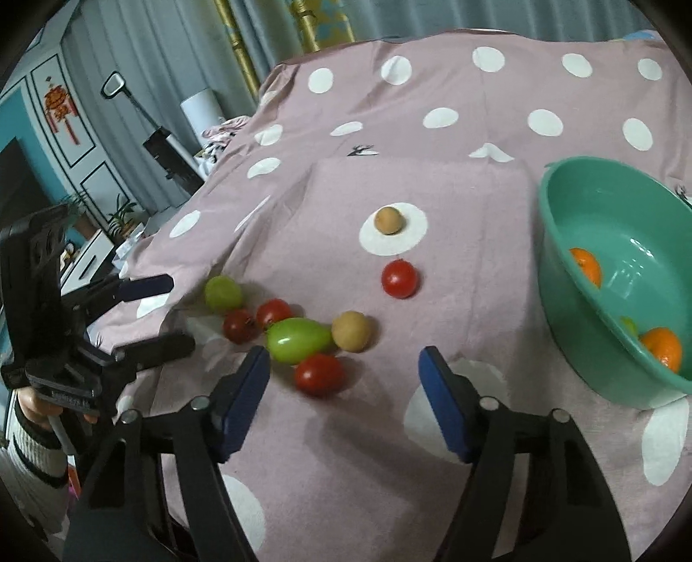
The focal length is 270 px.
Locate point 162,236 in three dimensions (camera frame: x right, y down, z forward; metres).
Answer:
(-0.357, -0.089, 0.416)

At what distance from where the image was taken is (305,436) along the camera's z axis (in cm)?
12.6

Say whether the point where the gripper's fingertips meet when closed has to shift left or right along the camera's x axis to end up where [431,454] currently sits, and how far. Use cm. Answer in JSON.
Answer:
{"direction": "right", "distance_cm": 3.8}

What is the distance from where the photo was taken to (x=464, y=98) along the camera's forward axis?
37.7cm

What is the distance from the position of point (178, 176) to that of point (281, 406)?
1.494m

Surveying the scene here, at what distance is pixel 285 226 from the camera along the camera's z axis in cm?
29.8

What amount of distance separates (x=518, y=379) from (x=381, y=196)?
23.2 centimetres

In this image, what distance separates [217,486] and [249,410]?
0.140ft

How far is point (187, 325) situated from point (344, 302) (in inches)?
5.53

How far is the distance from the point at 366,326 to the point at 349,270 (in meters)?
0.074

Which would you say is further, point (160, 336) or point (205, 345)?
point (205, 345)

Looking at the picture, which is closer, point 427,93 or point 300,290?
point 300,290

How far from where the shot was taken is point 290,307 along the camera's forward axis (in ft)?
0.739

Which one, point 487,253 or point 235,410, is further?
point 487,253

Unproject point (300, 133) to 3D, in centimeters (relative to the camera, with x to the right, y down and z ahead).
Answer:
(-10.9, -34.2, 53.6)

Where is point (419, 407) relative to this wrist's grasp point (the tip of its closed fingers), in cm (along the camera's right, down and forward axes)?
(3.9, 3.4, 0.6)

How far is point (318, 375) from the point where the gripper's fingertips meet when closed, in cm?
3.4

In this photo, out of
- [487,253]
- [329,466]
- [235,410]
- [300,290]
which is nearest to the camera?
[235,410]

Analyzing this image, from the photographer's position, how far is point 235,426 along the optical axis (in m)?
0.069

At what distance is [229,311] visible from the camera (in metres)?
0.221

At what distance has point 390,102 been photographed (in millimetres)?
467

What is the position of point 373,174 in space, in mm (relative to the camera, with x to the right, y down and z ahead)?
(31, -129, 299)

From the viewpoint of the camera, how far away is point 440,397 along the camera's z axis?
0.085 meters

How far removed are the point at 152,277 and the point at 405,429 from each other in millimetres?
228

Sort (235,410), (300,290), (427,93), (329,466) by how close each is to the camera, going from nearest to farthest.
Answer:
(235,410), (329,466), (300,290), (427,93)

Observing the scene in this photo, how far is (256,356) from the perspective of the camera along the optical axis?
99 mm

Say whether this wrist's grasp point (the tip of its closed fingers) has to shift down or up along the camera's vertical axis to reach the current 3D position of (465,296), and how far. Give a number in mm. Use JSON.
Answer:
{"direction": "up", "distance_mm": 27}
